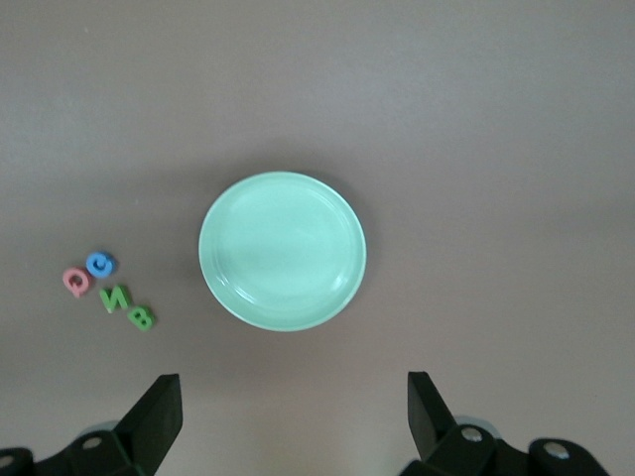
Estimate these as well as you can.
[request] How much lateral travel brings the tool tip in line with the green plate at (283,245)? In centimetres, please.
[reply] Left 3.1 centimetres.
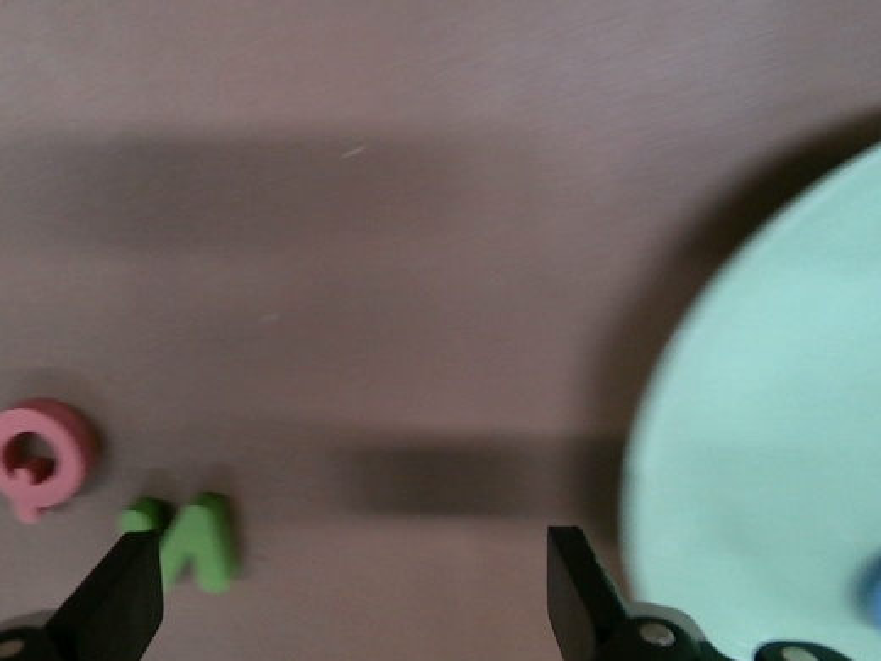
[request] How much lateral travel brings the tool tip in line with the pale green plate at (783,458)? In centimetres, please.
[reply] Right 11.9 centimetres.
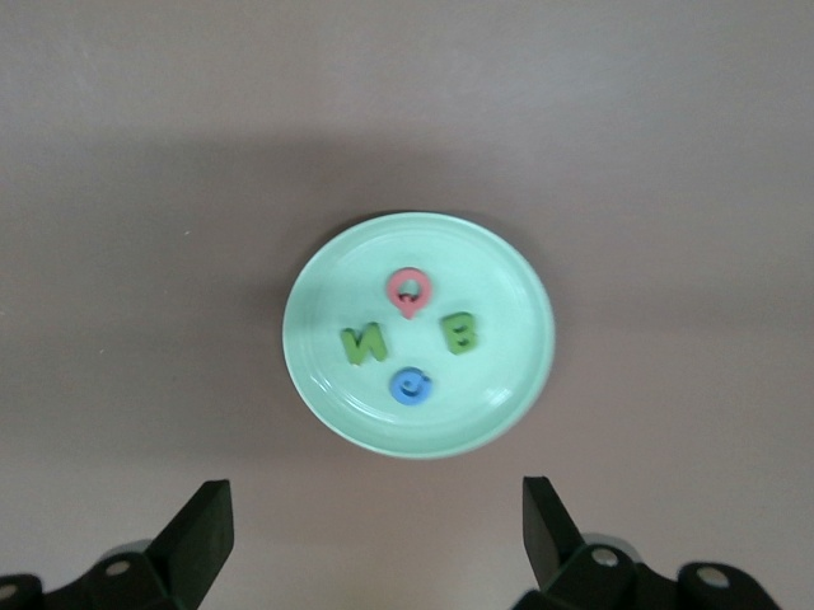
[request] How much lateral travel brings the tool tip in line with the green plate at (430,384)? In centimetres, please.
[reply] Right 2.9 centimetres.
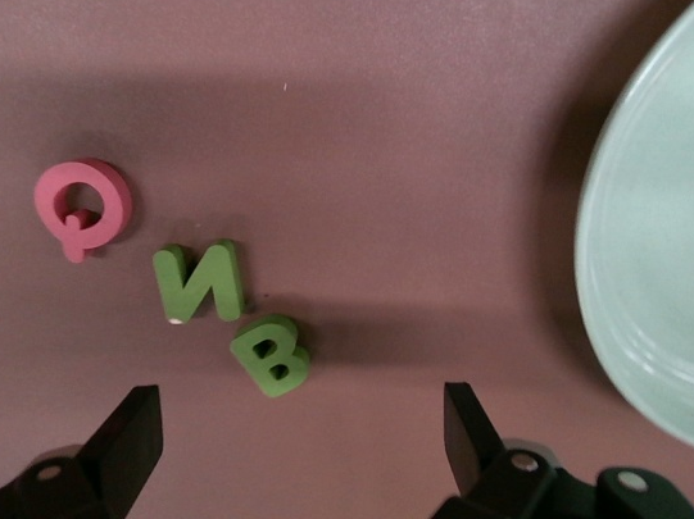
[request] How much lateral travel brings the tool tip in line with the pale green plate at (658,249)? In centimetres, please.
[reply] Right 13.1 centimetres.
